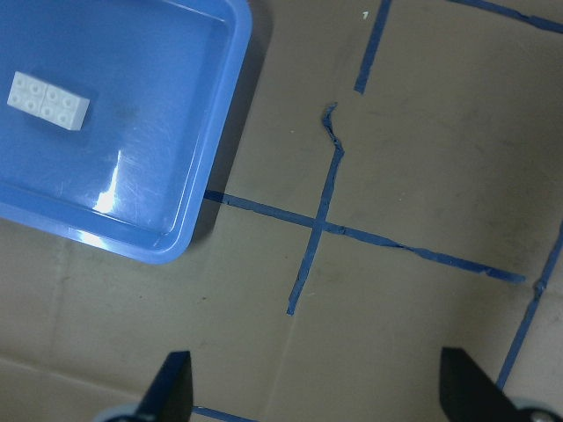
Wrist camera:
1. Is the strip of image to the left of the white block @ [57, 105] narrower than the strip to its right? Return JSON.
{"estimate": "yes"}
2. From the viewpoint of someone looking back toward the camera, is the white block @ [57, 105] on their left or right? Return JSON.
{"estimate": "right"}
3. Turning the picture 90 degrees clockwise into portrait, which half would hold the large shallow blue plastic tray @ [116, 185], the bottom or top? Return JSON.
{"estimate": "top"}
